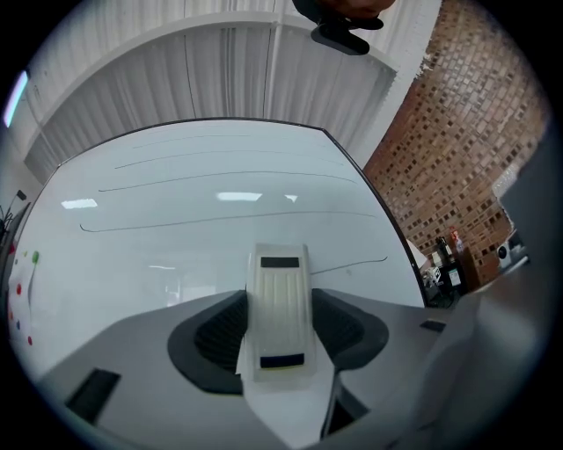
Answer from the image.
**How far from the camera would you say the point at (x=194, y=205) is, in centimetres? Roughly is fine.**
17

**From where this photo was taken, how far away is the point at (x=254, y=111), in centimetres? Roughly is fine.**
140

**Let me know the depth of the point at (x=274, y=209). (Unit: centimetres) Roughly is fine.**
20

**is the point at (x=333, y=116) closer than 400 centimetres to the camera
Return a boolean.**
True

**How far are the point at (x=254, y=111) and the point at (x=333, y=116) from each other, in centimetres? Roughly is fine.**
117

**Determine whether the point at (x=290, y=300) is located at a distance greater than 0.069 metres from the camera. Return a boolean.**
True

